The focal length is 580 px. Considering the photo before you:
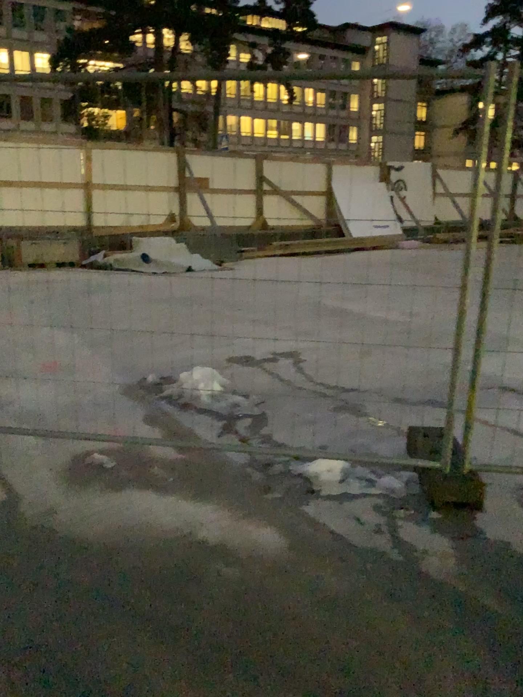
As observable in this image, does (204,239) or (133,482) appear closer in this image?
(204,239)

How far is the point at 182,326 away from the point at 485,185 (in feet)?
5.09

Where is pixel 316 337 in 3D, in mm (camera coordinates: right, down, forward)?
(267, -15, 2771)

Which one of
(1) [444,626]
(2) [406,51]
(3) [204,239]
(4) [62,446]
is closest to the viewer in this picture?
(1) [444,626]

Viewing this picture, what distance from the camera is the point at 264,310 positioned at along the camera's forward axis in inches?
110

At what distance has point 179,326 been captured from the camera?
114 inches

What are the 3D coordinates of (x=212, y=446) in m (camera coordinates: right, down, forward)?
(-0.28, 0.62, 3.39)

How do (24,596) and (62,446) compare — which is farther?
(62,446)

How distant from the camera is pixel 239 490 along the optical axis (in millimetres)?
2924

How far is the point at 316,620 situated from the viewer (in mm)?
2051

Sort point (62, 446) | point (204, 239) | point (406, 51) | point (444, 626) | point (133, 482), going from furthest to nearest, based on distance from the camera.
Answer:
point (62, 446) → point (133, 482) → point (204, 239) → point (406, 51) → point (444, 626)

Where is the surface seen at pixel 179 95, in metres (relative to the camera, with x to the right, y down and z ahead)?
(-0.36, -1.10, 2.59)

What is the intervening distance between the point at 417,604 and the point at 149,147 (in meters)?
2.25

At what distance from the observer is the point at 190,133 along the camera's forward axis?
2.64 m

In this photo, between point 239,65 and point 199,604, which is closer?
point 199,604

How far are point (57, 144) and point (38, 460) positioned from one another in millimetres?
1658

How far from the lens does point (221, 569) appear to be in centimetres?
231

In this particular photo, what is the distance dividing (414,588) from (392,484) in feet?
2.59

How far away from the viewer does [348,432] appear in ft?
11.7

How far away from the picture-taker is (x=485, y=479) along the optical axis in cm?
294

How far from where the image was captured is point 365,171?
8.46ft

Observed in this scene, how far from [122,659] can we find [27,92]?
7.99 feet

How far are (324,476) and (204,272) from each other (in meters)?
1.22
